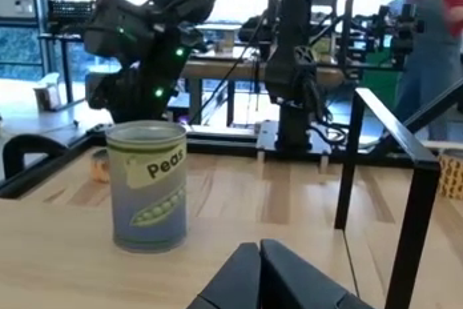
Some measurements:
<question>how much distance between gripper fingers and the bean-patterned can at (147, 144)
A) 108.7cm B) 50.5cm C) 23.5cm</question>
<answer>C</answer>
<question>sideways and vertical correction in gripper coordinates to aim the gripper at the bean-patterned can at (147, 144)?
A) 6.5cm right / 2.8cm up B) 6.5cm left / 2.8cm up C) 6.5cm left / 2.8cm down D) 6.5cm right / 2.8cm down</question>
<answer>C</answer>
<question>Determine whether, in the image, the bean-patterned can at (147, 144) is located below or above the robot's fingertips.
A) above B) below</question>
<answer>A</answer>
